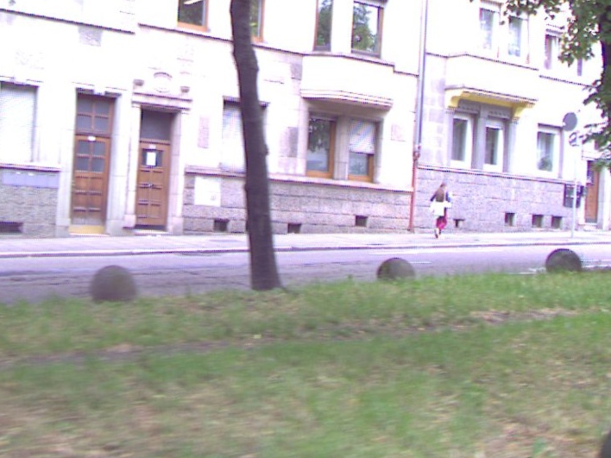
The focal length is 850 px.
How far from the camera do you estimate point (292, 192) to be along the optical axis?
23.0 metres

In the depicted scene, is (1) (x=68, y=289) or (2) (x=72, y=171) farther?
(2) (x=72, y=171)

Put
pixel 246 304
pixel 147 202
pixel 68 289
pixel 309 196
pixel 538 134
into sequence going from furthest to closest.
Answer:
pixel 538 134
pixel 309 196
pixel 147 202
pixel 68 289
pixel 246 304

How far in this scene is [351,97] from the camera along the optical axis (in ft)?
76.1

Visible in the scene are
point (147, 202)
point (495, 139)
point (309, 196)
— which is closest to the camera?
point (147, 202)

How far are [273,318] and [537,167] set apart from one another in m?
24.3

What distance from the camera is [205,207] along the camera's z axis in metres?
21.2

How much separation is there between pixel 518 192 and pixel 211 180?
11828mm

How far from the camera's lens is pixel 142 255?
1543 centimetres

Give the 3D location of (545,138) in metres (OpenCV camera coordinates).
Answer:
(7.98, -3.03, 30.58)

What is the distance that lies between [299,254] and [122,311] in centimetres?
945

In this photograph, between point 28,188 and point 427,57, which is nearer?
point 28,188

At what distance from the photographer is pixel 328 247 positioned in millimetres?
19515

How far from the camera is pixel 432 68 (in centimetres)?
2611

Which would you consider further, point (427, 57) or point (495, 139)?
point (495, 139)

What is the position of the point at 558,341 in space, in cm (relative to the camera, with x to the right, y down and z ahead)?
(187, 81, 693)

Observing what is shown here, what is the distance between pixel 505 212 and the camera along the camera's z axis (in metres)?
28.8

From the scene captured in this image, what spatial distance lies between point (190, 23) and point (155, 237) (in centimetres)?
546

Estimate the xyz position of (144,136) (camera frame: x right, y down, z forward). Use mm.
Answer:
(-3916, -2152, 20239)

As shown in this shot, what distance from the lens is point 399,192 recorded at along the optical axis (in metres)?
25.5

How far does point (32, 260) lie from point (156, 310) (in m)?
6.80

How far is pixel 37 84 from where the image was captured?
1814 centimetres

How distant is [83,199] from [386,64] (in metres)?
9.43
